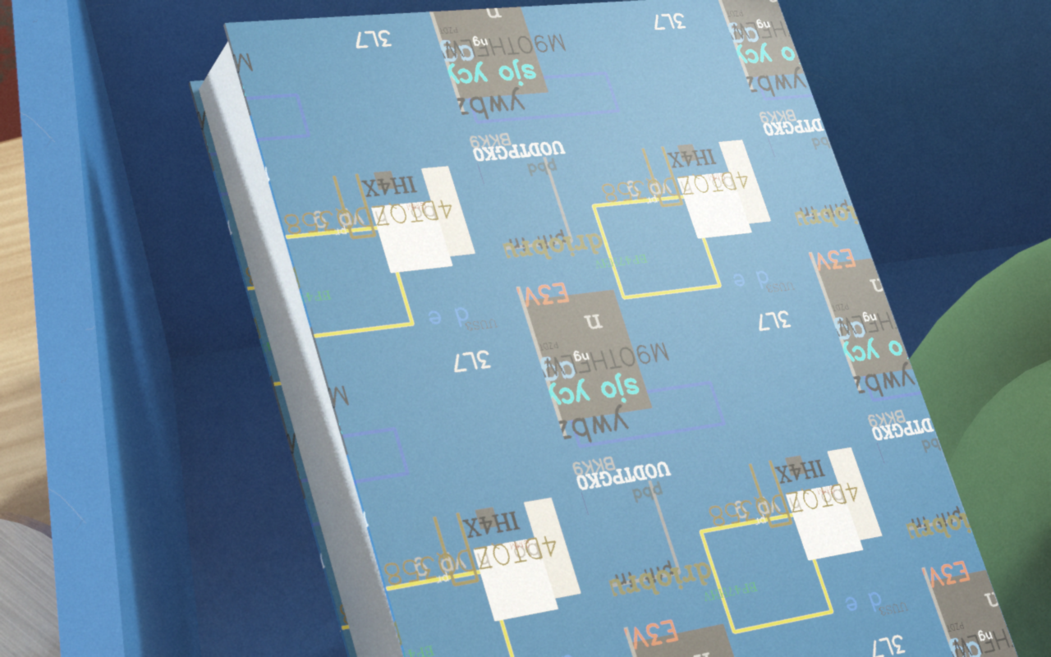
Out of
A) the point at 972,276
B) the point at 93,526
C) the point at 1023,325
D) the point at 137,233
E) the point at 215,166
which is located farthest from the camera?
the point at 972,276

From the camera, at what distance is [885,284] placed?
0.725 metres

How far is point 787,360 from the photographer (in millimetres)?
516

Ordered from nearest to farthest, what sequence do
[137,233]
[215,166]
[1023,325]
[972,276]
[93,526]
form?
[93,526] → [215,166] → [1023,325] → [137,233] → [972,276]

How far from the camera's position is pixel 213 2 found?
0.565 metres

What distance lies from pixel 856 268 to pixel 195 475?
0.236 metres

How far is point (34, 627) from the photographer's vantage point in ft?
2.080

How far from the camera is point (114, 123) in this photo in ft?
1.970

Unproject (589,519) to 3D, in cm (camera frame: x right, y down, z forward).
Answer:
(1.3, 3.8, 47.9)

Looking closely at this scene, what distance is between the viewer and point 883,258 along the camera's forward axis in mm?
726

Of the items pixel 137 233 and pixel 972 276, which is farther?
pixel 972 276

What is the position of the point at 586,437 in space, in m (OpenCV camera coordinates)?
(0.012, 0.022, 0.487)

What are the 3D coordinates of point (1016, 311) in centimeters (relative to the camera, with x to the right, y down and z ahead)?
(11.4, -0.4, 56.2)

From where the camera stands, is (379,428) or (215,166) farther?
(215,166)

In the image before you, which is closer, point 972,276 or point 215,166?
point 215,166

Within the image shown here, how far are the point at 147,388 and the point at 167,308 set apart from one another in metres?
0.095

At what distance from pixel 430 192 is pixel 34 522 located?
20.8cm

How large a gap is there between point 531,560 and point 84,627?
0.087 metres

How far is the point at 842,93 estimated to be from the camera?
2.107ft

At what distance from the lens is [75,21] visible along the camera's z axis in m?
0.521

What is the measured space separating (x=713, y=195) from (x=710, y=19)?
0.046 meters

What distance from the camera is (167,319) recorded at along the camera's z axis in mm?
689
